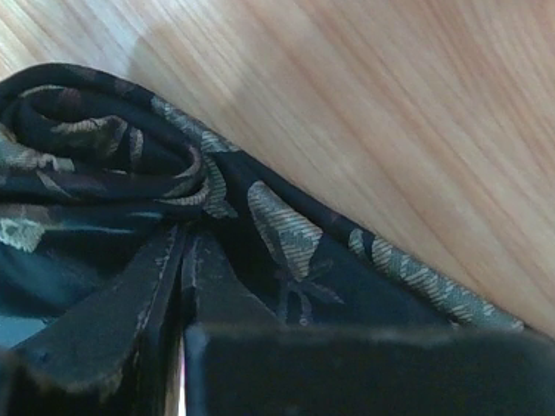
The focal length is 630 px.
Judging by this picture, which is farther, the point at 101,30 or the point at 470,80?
the point at 101,30

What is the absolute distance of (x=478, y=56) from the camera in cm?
10.9

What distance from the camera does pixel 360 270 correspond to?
134mm

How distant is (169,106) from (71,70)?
0.081 ft

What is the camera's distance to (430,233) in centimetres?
13.0

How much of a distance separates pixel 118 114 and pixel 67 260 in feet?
0.118

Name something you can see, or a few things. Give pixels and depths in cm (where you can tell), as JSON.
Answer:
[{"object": "tie", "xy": [418, 281]}, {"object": "small roll", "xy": [78, 140], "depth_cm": 13.0}]

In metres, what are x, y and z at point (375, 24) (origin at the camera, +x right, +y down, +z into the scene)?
(0.017, -0.033, 0.114)

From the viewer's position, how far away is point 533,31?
10.3cm

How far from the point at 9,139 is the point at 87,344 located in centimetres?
6.1

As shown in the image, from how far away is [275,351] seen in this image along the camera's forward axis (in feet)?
0.112

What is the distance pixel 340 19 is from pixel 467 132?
0.030m

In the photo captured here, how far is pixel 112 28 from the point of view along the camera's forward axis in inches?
5.57

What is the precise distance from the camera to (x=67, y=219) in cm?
11.8

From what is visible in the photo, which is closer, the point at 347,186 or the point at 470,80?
the point at 470,80

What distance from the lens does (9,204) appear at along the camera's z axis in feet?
0.378

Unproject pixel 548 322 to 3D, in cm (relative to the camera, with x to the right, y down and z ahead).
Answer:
(5.1, 2.1, 12.7)
